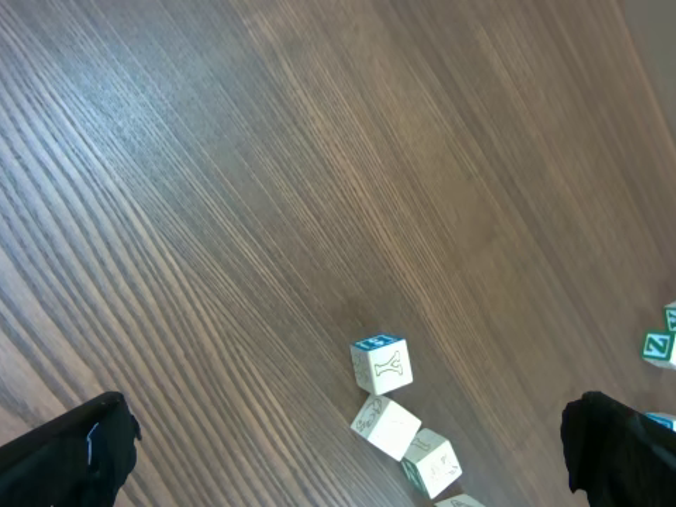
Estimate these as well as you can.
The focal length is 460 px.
Q1. Which is closest to the camera between pixel 161,121 and pixel 341,283?
A1. Pixel 161,121.

Q2. camera to pixel 272,344 longer than camera to pixel 592,86? Answer yes or no.
A2. No.

Q3. Distance of pixel 257,27 from the lens? A rough figure will do.
A3. Roughly 303 millimetres.

